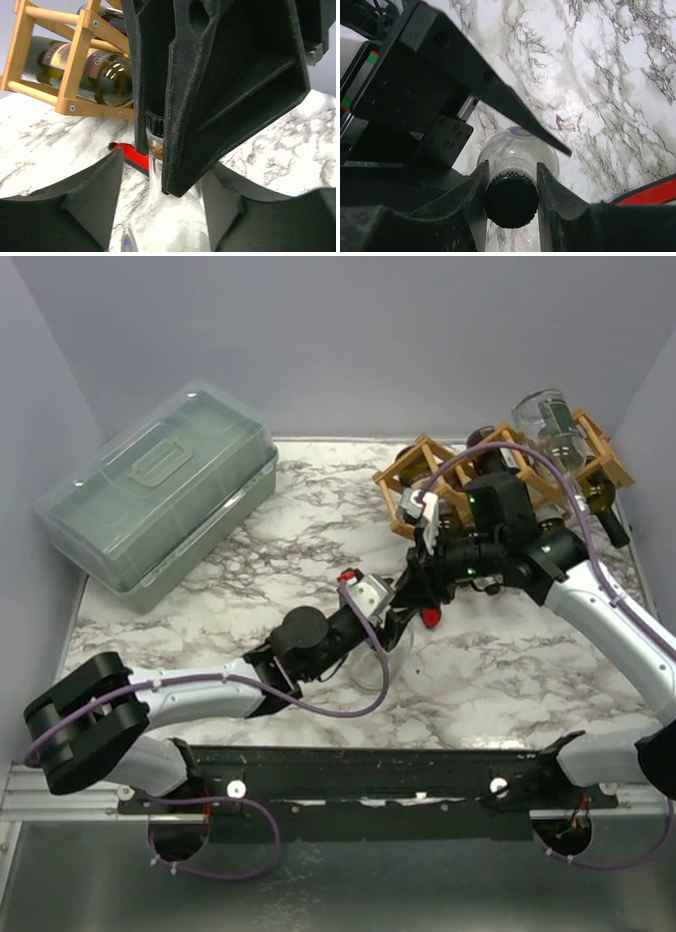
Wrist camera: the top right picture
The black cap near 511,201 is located 3.7 cm from the end effector's fingertips.
